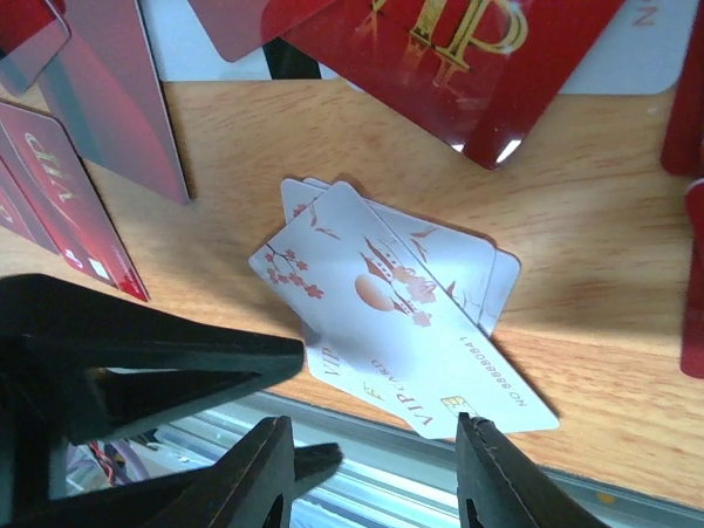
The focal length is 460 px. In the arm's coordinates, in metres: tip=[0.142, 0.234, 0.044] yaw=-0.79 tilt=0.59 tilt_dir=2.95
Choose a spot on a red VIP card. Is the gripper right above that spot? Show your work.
Red VIP card: at (472, 69)
Spot straight below the gripper: (442, 325)
Offset right in the image ≈ -0.002 m
Offset up in the image ≈ 0.064 m
Image right, in the arm's axes = (cos(yaw), sin(yaw)) = (cos(-0.79), sin(-0.79)) = (0.704, -0.710)
Image up, in the arm's axes = (-sin(yaw), cos(yaw)) = (0.710, 0.704)
Move = offset right × image right + offset up × image up = -0.002 × (0.704, -0.710) + 0.064 × (0.710, 0.704) = (0.044, 0.046) m
Goal = tip + move = (0.142, 0.234) + (0.044, 0.046) = (0.186, 0.280) m
Length of the move = √(0.044² + 0.046²) = 0.064 m
Lined up (within 0.02 m)? 0.064 ≥ 0.02, so no
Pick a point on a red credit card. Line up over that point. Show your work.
Red credit card: at (681, 151)
Spot straight below the gripper: (442, 325)
Offset right in the image ≈ 0.031 m
Offset up in the image ≈ 0.057 m
Image right, in the arm's axes = (cos(yaw), sin(yaw)) = (cos(-0.79), sin(-0.79)) = (0.704, -0.710)
Image up, in the arm's axes = (-sin(yaw), cos(yaw)) = (0.710, 0.704)
Move = offset right × image right + offset up × image up = 0.031 × (0.704, -0.710) + 0.057 × (0.710, 0.704) = (0.062, 0.018) m
Goal = tip + move = (0.142, 0.234) + (0.062, 0.018) = (0.204, 0.252) m
Length of the move = √(0.062² + 0.018²) = 0.065 m
Lined up to begin with (within 0.02 m)? 0.065 ≥ 0.02, so no
